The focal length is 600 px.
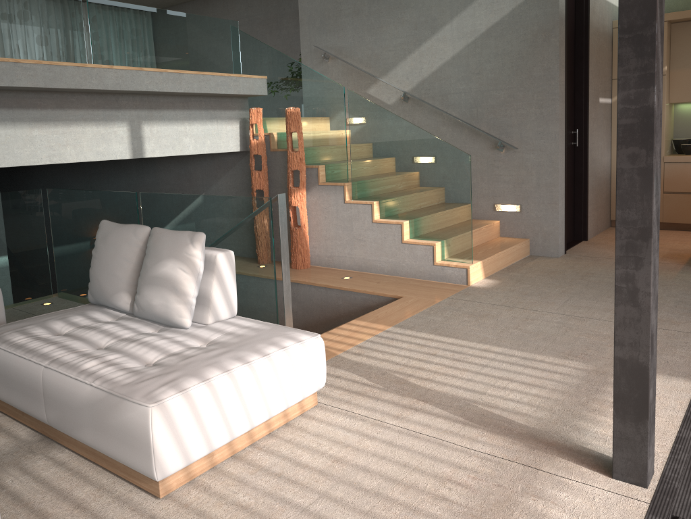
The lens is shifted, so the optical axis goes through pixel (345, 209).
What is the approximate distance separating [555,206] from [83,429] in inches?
192

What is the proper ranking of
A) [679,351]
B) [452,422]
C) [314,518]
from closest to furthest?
[314,518], [452,422], [679,351]

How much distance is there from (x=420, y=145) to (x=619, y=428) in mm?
3428

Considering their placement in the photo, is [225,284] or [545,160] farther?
[545,160]

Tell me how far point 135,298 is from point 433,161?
9.63 feet

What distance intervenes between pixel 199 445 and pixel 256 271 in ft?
4.96

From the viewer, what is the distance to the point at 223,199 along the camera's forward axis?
3835 mm

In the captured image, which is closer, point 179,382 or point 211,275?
point 179,382

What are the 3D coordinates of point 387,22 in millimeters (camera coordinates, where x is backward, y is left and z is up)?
(-6904, -488, 2159)

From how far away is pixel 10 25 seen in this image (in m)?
4.41

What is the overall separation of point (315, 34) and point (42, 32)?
3655mm

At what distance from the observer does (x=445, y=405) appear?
2922 millimetres

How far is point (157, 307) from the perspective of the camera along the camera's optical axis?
10.1 ft

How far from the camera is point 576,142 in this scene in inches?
262

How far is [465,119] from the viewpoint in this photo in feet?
21.2

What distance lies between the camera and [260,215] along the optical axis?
3651mm

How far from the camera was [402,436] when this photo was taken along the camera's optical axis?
104 inches

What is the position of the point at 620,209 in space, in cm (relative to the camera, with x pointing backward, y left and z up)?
(-212, -98, 0)

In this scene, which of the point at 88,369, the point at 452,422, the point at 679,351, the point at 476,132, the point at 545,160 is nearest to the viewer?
the point at 88,369

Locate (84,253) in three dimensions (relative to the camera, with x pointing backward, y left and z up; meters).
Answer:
(-4.96, 2.17, -0.36)

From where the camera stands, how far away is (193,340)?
2.89m

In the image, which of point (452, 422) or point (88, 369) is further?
point (452, 422)

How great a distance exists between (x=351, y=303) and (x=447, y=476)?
293cm
